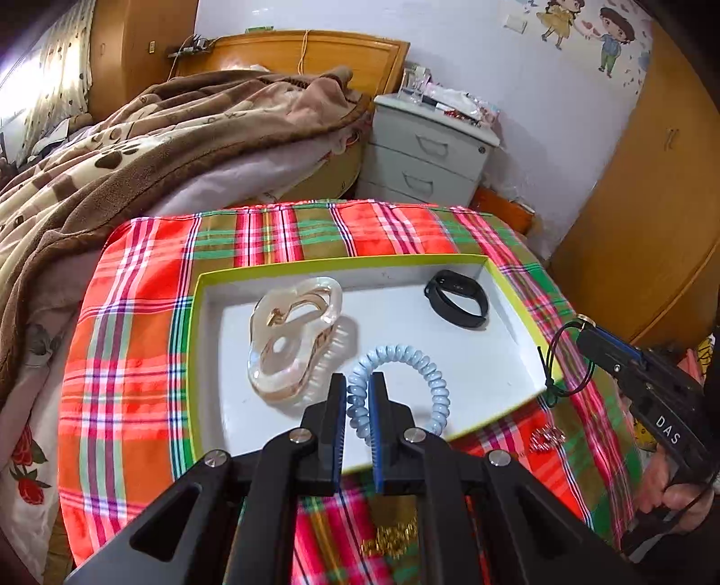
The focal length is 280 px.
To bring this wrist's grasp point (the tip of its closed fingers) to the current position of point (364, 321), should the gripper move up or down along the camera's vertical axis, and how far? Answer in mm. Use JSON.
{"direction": "up", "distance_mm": 25}

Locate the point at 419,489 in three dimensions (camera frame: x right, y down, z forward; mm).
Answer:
(17, 48, 61)

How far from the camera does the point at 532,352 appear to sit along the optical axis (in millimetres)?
222

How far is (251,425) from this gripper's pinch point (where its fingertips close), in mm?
82

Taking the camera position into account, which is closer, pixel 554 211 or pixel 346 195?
pixel 346 195

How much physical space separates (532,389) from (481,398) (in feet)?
0.213

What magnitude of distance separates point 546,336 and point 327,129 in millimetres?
607

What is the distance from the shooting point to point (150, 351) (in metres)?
0.168

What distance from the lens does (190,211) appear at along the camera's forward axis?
0.371 meters

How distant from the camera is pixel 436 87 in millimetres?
748

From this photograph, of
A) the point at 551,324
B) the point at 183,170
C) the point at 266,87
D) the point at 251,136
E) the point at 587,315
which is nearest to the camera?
the point at 551,324

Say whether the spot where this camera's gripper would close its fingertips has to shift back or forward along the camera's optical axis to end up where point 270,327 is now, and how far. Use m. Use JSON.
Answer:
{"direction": "forward", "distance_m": 0.038}

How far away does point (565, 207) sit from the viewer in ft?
3.292

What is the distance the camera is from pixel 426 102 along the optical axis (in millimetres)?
757

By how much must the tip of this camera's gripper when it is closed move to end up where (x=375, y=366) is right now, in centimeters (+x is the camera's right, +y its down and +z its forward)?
(1.0, -0.7, 0.3)

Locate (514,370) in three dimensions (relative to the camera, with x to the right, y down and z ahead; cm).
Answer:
(14.8, 5.6, 22.3)

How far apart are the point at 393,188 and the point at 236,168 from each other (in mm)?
586

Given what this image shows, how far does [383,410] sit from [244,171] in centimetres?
49.6

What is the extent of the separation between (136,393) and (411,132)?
891 millimetres

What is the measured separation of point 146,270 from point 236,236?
100mm

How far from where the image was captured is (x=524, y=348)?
0.231 metres

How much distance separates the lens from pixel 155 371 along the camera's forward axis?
16.1cm

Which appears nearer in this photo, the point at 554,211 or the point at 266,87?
the point at 266,87

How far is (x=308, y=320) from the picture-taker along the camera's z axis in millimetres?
215

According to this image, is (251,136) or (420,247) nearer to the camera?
(420,247)

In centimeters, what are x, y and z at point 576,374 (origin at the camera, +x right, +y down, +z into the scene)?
(25.3, 7.4, 23.6)

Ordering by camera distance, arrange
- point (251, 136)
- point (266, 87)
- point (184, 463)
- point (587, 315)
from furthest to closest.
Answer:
point (587, 315) > point (266, 87) > point (251, 136) > point (184, 463)
